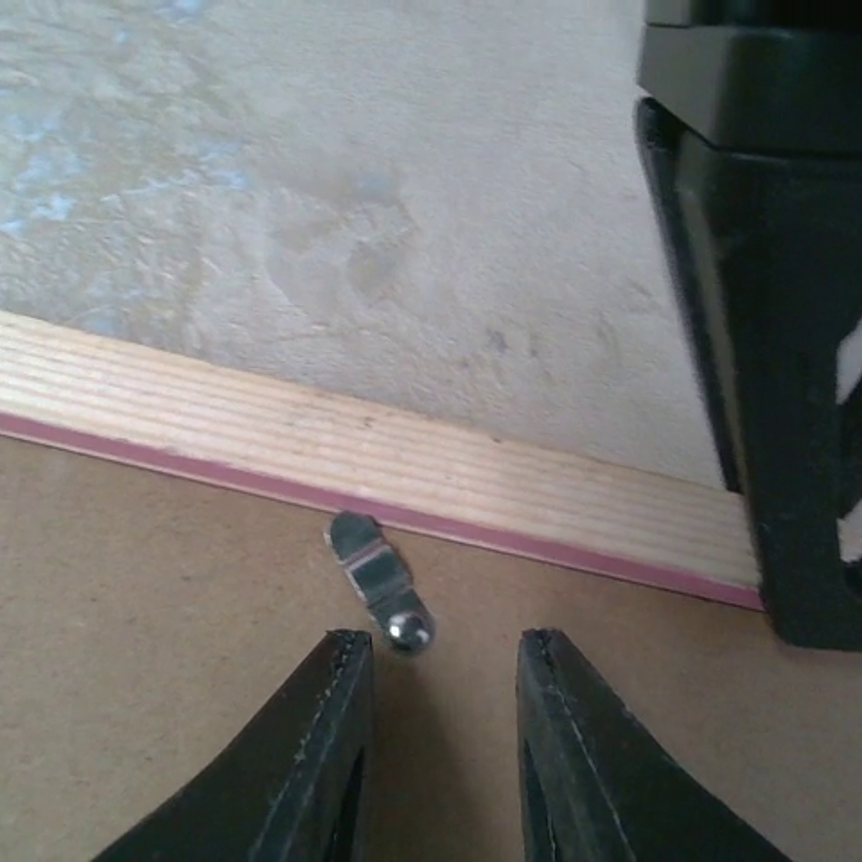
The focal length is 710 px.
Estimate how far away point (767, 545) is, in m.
0.09
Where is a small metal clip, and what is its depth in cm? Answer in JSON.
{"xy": [381, 582], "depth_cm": 11.0}
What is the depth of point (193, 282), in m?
0.13
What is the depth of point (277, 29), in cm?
16.1
